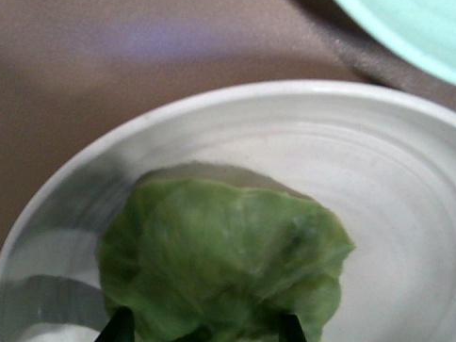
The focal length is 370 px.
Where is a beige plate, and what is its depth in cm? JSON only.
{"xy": [452, 256], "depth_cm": 13.8}
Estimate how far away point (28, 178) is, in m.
0.12
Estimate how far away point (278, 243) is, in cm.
12.3
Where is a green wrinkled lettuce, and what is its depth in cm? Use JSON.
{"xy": [218, 256], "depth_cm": 11.9}
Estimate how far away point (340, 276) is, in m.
0.14
